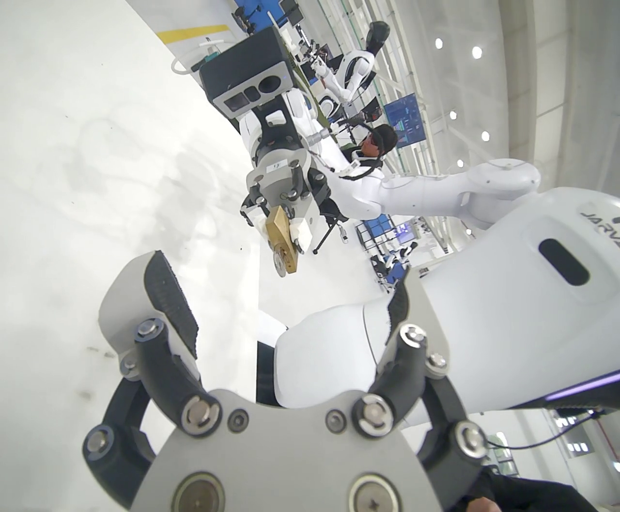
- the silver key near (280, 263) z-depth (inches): 6.9
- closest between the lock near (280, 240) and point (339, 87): lock near (280, 240)
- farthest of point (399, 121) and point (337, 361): point (399, 121)
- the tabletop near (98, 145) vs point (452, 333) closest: tabletop near (98, 145)
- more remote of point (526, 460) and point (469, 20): point (469, 20)
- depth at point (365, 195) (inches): 20.9
